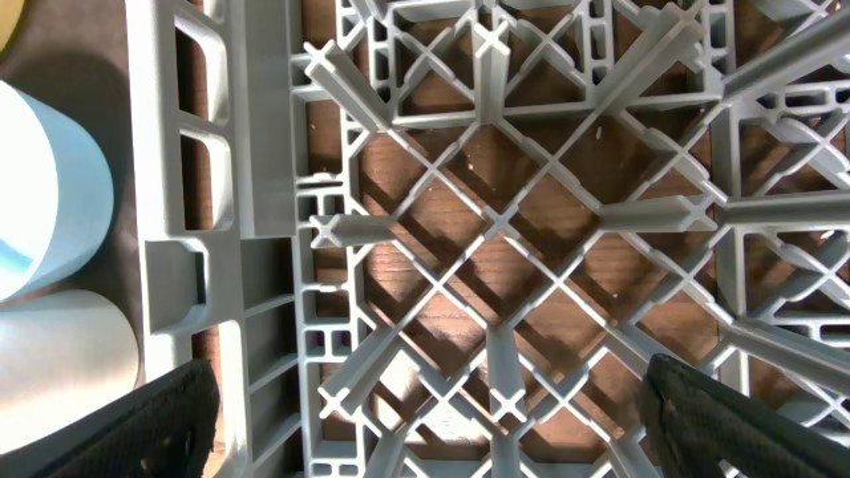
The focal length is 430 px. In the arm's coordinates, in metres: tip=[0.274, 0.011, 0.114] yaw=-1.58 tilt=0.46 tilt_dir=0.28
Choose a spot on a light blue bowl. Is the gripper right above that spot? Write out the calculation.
Light blue bowl: pixel (57, 199)
Where the gripper would land: (455, 308)
Error right in the picture: about -0.181 m
Error up in the picture: about 0.052 m
Picture right, in the arm's axes = (cos(yaw), sin(yaw)) = (cos(-1.58), sin(-1.58)) = (-0.009, -1.000)
Picture up, in the arm's axes = (-sin(yaw), cos(yaw)) = (1.000, -0.009)
Move = error right * picture right + error up * picture up = -0.181 * (-0.009, -1.000) + 0.052 * (1.000, -0.009) = (0.054, 0.181) m
New position = tip + move = (0.274, 0.011) + (0.054, 0.181) = (0.328, 0.192) m
Distance to move = sqrt(0.054^2 + 0.181^2) = 0.189 m
Lined up (within 0.02 m)? 0.189 >= 0.02, so no
